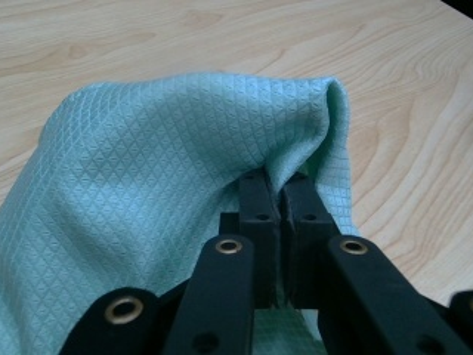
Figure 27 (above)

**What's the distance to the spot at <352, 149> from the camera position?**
210 mm

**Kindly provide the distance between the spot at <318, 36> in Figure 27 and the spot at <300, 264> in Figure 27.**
263 mm

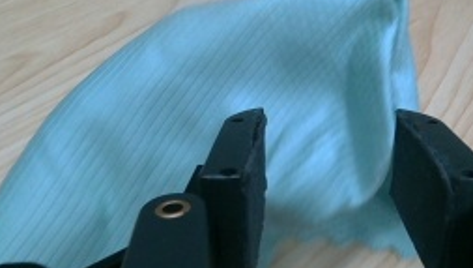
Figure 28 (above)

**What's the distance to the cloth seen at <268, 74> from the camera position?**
142 mm

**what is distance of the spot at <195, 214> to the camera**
70 mm

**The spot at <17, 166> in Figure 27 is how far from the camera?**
160 mm

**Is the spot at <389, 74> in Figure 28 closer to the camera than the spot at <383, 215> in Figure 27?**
yes

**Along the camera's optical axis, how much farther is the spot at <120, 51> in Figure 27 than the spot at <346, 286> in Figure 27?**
166 mm

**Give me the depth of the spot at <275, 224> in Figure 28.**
130 mm

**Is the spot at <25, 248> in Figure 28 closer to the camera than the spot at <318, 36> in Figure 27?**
yes

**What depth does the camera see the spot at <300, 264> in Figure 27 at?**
79 mm

